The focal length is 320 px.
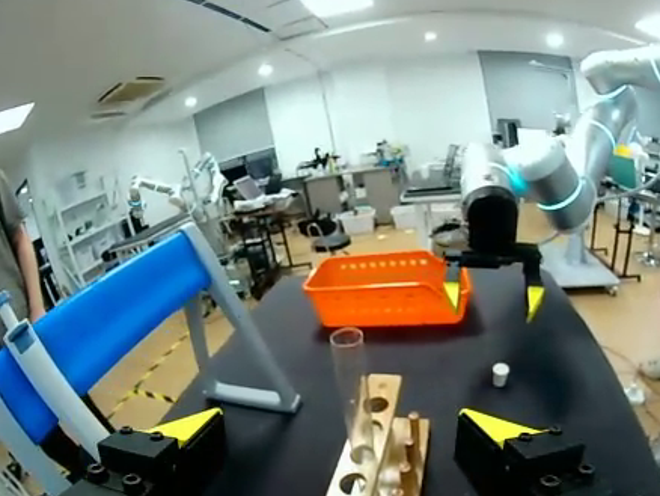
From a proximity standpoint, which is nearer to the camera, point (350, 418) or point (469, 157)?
point (350, 418)

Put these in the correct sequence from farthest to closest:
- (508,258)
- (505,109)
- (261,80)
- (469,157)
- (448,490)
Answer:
(261,80), (505,109), (469,157), (508,258), (448,490)

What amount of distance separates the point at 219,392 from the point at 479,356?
40.6 centimetres

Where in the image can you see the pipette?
[38, 380]

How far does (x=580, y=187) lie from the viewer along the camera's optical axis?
1.340 ft

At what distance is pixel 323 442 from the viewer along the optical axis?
33.5cm

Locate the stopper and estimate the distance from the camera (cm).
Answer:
[502, 374], 34.8 cm

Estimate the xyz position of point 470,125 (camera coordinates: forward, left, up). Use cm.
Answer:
(458.9, -223.5, 205.8)

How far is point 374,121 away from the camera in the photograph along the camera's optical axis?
4.888m

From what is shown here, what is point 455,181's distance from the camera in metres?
1.967

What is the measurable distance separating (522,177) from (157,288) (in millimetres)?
533

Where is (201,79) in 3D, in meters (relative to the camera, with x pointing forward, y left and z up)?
(3.641, 1.709, 2.337)

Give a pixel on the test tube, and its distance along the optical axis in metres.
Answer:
(348,374), 0.185 metres

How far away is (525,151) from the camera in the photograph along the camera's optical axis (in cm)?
44.6

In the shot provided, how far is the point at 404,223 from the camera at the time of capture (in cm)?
367.1

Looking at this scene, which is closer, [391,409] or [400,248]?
[391,409]

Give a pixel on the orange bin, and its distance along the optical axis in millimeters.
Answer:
(375,290), 521 millimeters

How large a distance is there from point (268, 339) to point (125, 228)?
16.144 feet

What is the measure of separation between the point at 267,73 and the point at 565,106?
192.99 inches

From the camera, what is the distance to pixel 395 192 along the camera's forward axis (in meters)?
3.788

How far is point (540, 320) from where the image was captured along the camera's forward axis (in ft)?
1.539
